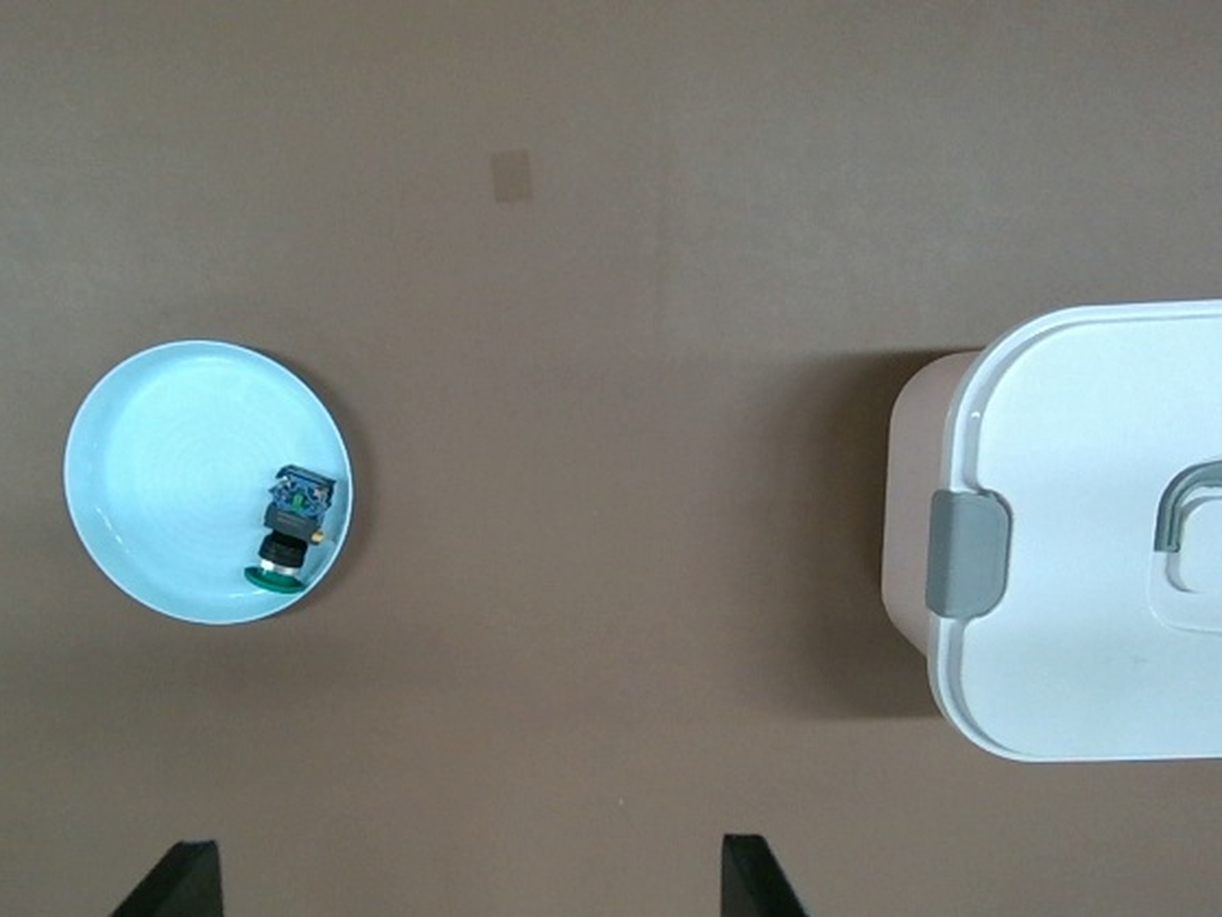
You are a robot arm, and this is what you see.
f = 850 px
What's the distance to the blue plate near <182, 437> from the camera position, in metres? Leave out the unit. 0.551
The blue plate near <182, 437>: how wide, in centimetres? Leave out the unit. 18.2
